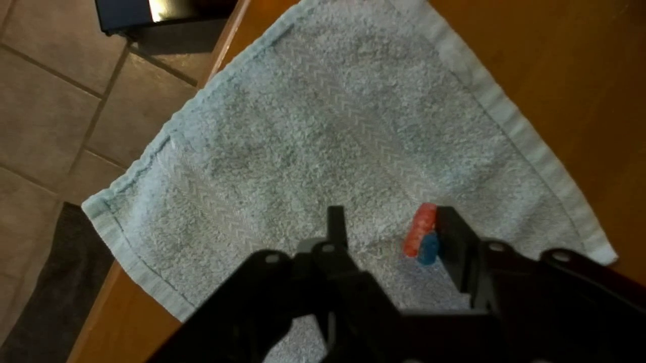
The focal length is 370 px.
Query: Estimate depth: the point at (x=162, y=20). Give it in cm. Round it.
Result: It's about 94 cm away.
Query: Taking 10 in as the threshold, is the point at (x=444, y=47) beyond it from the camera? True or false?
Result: False
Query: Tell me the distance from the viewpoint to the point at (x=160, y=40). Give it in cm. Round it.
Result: Depth: 107 cm.
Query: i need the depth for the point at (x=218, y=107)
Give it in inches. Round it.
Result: About 8 in.
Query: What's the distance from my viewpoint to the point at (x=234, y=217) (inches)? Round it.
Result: Roughly 8 in from the viewpoint.
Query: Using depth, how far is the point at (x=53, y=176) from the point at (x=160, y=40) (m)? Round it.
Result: The distance is about 0.52 m.
